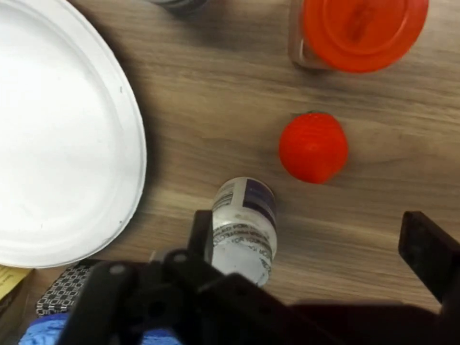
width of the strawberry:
4.2 centimetres
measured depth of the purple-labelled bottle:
19.4 centimetres
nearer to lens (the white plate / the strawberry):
the strawberry
